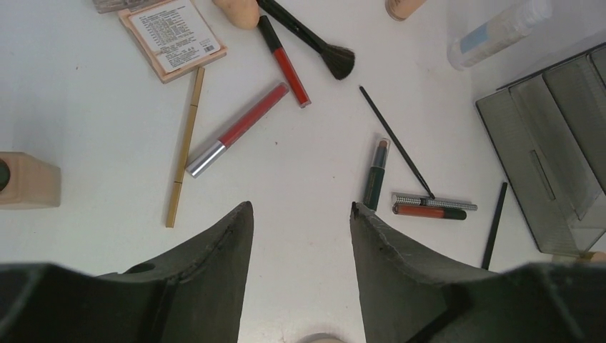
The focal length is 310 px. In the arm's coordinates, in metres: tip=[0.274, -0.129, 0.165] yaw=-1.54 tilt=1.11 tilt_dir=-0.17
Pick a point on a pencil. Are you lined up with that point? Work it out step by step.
Pencil: pixel (181, 162)
Spot straight below the gripper: (240, 220)
Gap right in the image ≈ -0.056 m
Gap up in the image ≈ 0.051 m
Image right, in the arm's axes = (cos(yaw), sin(yaw)) = (cos(-1.54), sin(-1.54)) = (0.031, -1.000)
Image up, in the arm's axes = (-sin(yaw), cos(yaw)) = (1.000, 0.031)
Move = gap right × image right + gap up × image up = -0.056 × (0.031, -1.000) + 0.051 × (1.000, 0.031) = (0.049, 0.058) m
New position = tip + move = (0.274, -0.129) + (0.049, 0.058) = (0.323, -0.071) m
Distance to move = √(0.049² + 0.058²) = 0.076 m
Lined up (within 0.02 m)? 0.076 ≥ 0.02, so no
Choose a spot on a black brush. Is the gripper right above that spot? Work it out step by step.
Black brush: pixel (337, 56)
Spot straight below the gripper: (240, 220)
Gap right in the image ≈ 0.097 m
Gap up in the image ≈ 0.180 m
Image right, in the arm's axes = (cos(yaw), sin(yaw)) = (cos(-1.54), sin(-1.54)) = (0.031, -1.000)
Image up, in the arm's axes = (-sin(yaw), cos(yaw)) = (1.000, 0.031)
Move = gap right × image right + gap up × image up = 0.097 × (0.031, -1.000) + 0.180 × (1.000, 0.031) = (0.183, -0.091) m
New position = tip + move = (0.274, -0.129) + (0.183, -0.091) = (0.457, -0.220) m
Distance to move = √(0.183² + (-0.091)²) = 0.204 m
Lined up (within 0.02 m)? 0.204 ≥ 0.02, so no
